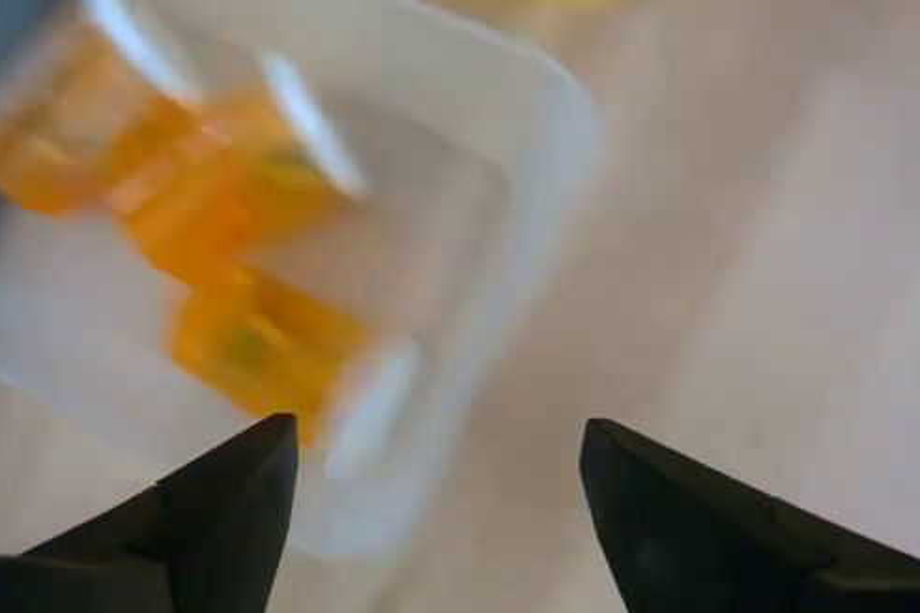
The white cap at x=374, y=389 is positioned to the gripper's left.
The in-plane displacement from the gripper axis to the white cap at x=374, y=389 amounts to 1.4 cm to the left and 2.7 cm down.
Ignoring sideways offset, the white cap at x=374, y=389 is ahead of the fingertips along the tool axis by 8.6 cm.
